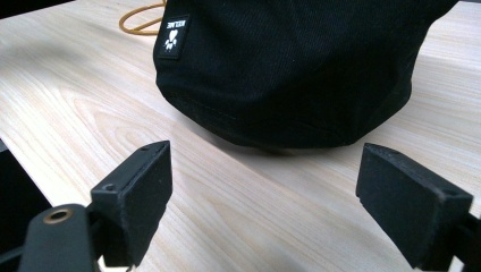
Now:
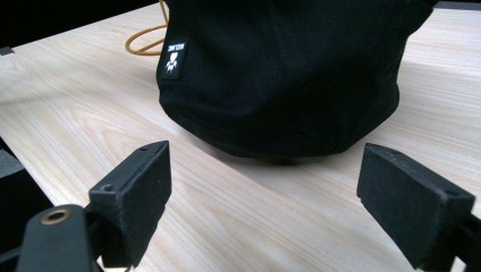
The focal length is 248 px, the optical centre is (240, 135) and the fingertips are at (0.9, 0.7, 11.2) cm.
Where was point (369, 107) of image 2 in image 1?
[383, 98]
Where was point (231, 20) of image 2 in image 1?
out of view
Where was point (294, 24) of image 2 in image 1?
[312, 1]
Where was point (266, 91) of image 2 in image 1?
[276, 75]
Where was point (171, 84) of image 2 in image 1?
[170, 64]
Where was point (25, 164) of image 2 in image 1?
[8, 145]
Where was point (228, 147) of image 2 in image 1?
[230, 135]
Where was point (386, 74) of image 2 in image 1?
[406, 62]
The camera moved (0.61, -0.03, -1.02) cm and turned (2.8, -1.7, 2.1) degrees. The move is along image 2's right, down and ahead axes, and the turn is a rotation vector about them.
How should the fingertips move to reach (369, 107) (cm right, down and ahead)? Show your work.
In image 1: (383, 98)
Lens distortion: small
With the camera's turn undone = (383, 98) rotated by (-2.8, 1.7, -2.1) degrees = (391, 104)
Disparity in x = 391 - 369 = 22 px
Pixels from centre = 391 - 240 = 151 px
Depth = (focal length * move right - pixels from centre * move ahead) / disparity = (248 * 0.61 - 151 * (-1.02)) / 22 = (151.28 - (-154.02)) / 22 = 305.3 / 22 = 13.9 cm
Right of the camera = (x - centre x) * depth / focal length = (369 - 240) * 13.9 / 248 = 7.2 cm
Down from the camera = (y - centre y) * depth / focal length = (107 - 135) * 13.9 / 248 = -1.6 cm
From the fingertips = (right, down, depth) - fingertips = (7.2, -1.6, 13.9) - (0.9, 0.7, 11.2) = (6.3, -2.3, 2.7) cm
Between the fingers? no
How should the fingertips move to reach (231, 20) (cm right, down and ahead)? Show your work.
In image 1: out of view, so can't triangulate
Depth: about 14.3 cm
Right of the camera = (x - centre x) * depth / focal length = (231 - 240) * 14.3 / 248 = -0.5 cm
Down from the camera = (y - centre y) * depth / focal length = (20 - 135) * 14.3 / 248 = -6.6 cm
From the fingertips = (right, down, depth) - fingertips = (-0.5, -6.6, 14.3) - (0.9, 0.7, 11.2) = (-1.4, -7.3, 3.1) cm
Between the fingers? no
